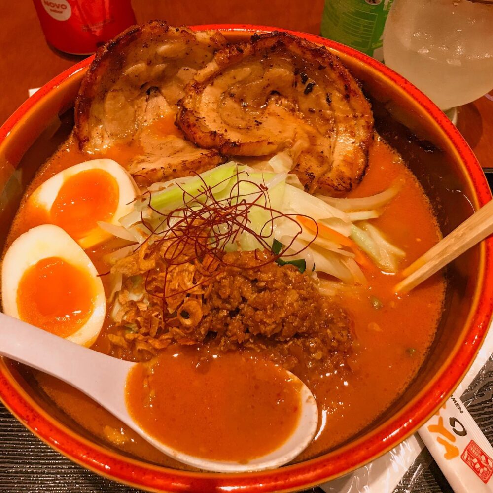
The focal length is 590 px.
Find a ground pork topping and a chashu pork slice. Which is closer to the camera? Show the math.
Ground pork topping: pixel (225, 307), depth ≈ 22.9 cm
Chashu pork slice: pixel (283, 109), depth ≈ 28.1 cm
Depths: 22.9 < 28.1
Closer to the camera: ground pork topping
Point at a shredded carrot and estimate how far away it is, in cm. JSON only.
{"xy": [334, 238], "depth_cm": 25.6}
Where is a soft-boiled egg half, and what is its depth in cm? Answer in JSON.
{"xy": [84, 199], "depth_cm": 26.5}
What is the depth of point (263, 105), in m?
0.284
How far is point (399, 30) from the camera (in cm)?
27.8
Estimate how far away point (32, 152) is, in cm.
27.4
